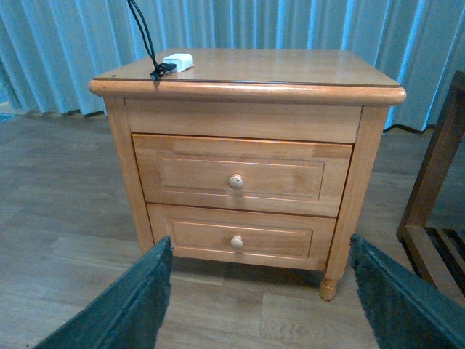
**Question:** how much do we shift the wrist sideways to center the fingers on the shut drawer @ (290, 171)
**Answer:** Right 91 millimeters

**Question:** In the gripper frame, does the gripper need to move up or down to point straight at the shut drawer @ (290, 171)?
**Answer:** Down

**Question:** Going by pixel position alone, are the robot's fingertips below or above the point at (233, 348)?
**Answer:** Above

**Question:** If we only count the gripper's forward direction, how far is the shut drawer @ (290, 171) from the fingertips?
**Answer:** 363 millimeters

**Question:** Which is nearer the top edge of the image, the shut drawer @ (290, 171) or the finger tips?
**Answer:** The shut drawer @ (290, 171)

